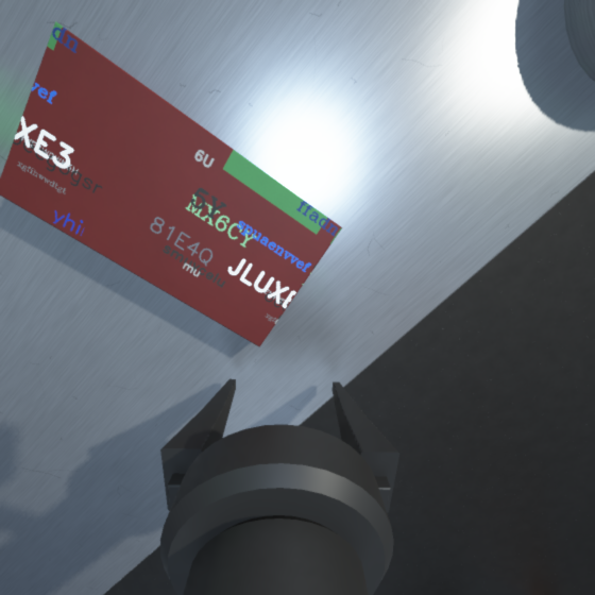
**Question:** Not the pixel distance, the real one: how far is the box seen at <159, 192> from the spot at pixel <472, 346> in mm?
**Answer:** 1164

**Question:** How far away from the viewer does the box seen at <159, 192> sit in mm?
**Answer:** 143

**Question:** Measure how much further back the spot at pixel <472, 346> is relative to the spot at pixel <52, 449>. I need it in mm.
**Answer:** 805

